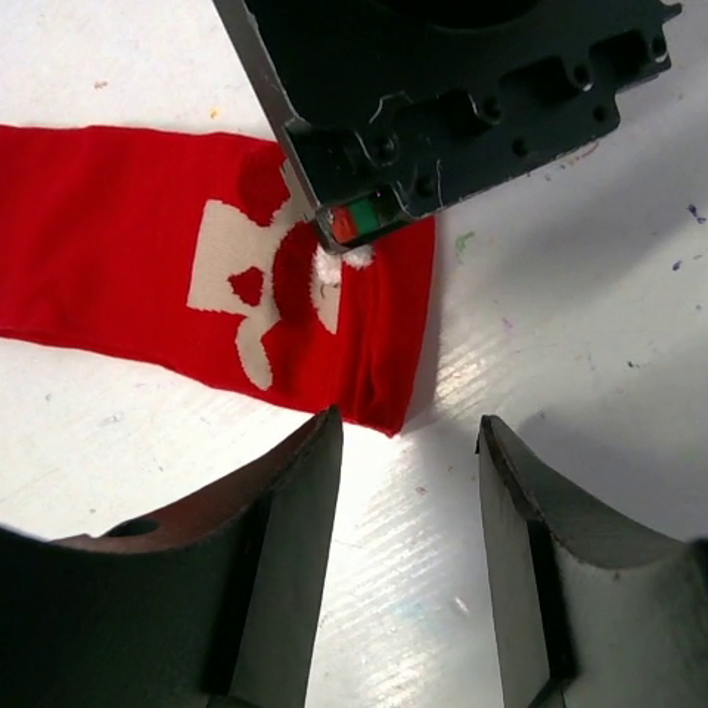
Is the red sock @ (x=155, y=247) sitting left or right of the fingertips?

left

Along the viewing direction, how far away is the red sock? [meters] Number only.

0.20

